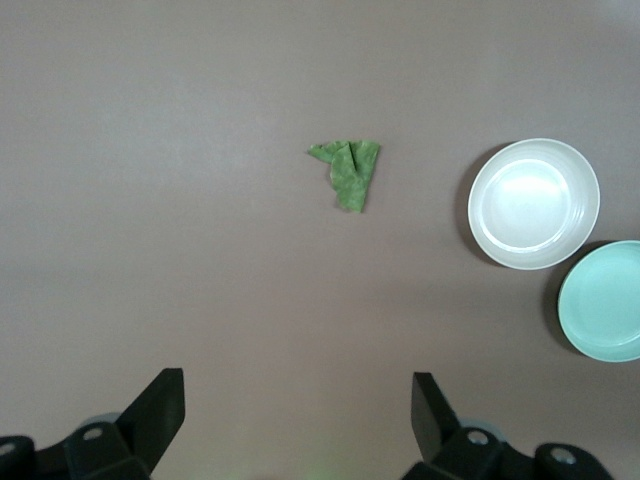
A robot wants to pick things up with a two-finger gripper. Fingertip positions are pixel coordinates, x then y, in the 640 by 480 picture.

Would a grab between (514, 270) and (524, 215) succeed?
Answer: Yes

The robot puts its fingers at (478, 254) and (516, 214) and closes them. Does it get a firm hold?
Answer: Yes

